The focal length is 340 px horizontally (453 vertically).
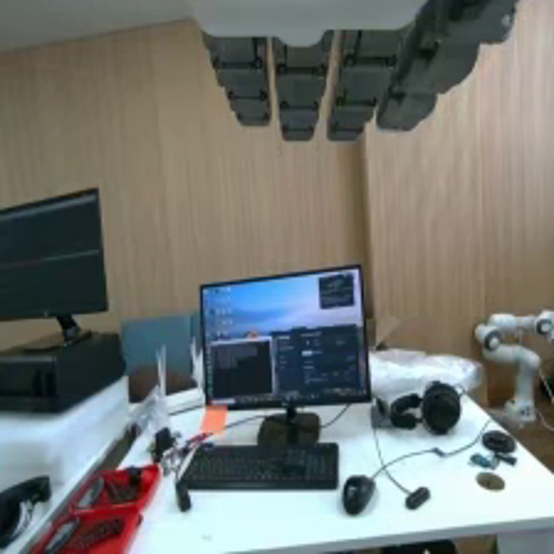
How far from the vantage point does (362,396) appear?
104.0 cm

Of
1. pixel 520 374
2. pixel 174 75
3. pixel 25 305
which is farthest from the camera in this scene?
pixel 174 75

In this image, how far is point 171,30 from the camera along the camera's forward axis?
8.965 ft

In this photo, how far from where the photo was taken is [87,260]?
3.796ft

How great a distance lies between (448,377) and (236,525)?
767mm

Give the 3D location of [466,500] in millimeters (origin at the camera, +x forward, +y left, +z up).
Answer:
(764, -422, -386)

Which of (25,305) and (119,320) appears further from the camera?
(119,320)

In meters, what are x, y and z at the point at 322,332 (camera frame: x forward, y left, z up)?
(1.072, -0.133, -0.135)

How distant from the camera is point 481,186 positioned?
2.48 m

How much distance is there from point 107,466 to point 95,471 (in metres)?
0.07

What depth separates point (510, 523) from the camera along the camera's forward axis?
70.5 centimetres

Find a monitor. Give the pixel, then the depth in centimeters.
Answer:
(285,337), 109.4 centimeters

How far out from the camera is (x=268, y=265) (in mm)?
2831

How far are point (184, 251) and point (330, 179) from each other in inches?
50.90

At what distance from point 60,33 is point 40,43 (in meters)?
0.24

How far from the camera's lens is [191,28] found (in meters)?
2.72

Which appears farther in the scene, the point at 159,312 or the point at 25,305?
the point at 159,312

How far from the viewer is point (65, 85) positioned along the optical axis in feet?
9.26
